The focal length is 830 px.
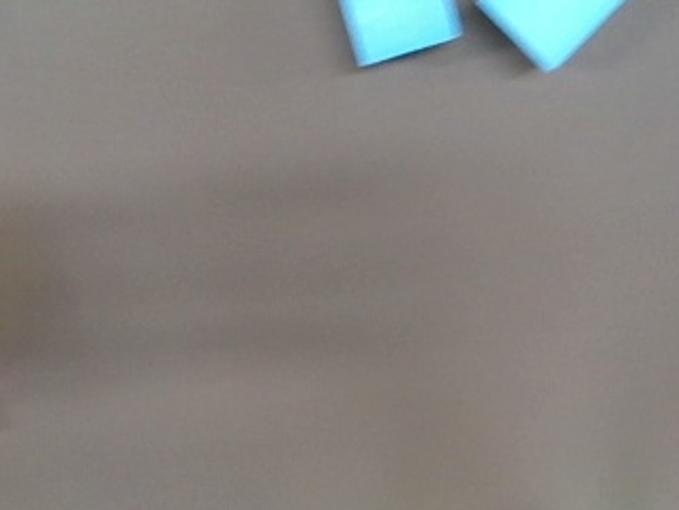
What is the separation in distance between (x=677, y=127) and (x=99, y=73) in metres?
0.398

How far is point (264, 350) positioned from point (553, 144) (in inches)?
10.41

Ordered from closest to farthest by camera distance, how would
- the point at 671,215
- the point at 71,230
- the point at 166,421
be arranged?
the point at 671,215 < the point at 71,230 < the point at 166,421

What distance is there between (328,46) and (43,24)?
0.196 metres

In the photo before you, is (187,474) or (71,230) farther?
(187,474)

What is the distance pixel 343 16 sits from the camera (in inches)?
22.13

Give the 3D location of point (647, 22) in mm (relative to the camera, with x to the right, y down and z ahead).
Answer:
(200, -150, 540)

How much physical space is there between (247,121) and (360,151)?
0.268ft

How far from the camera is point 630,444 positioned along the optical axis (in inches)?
24.88

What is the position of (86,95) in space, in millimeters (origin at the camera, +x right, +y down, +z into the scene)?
(-176, -111, 600)

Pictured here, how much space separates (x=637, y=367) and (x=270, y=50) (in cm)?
35.2

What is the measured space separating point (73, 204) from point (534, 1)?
355 mm

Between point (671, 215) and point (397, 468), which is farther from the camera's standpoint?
point (397, 468)

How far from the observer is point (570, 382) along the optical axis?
622 mm

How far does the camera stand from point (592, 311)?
0.604 m

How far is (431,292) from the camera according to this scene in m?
0.614

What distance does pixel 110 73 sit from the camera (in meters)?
0.594

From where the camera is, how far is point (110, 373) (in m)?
0.668

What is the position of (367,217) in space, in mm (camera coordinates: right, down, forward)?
(21, -26, 602)

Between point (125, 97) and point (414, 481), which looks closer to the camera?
point (125, 97)

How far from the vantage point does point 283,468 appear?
0.676 meters

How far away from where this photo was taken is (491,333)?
61.8 centimetres

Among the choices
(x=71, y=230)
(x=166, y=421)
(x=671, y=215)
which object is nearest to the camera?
(x=671, y=215)
